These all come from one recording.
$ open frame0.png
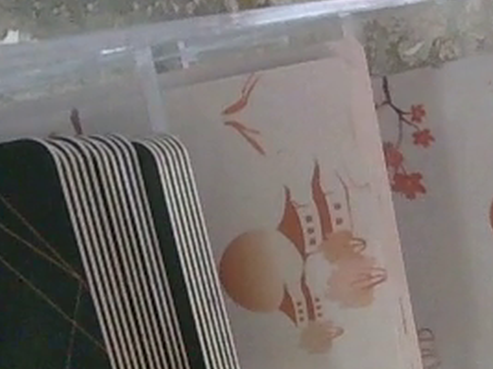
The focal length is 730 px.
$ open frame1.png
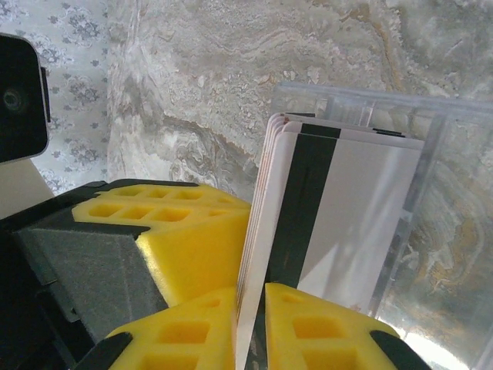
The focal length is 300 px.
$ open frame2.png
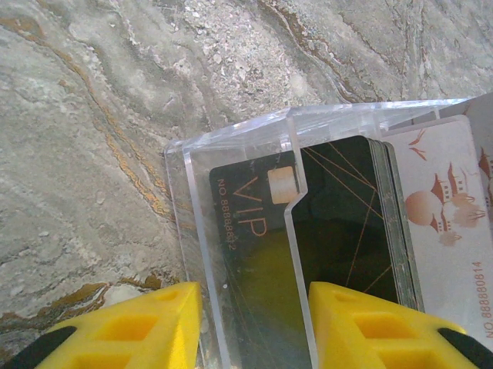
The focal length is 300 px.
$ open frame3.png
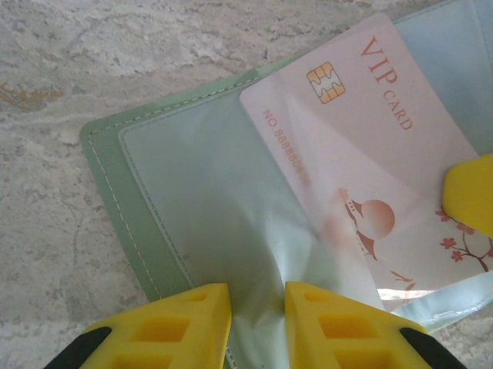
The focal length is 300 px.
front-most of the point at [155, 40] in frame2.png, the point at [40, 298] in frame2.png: the point at [40, 298] in frame2.png
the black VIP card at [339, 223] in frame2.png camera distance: 9 centimetres
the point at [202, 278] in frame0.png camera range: 9 centimetres
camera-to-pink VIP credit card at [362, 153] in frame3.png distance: 10 centimetres
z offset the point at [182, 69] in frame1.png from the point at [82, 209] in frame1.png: 18 centimetres
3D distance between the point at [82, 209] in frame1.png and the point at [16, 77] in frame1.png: 5 centimetres
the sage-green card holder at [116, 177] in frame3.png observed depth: 9 centimetres
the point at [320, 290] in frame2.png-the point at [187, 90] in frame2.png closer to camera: the point at [320, 290] in frame2.png
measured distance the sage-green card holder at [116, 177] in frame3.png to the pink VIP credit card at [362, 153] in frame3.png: 8 centimetres
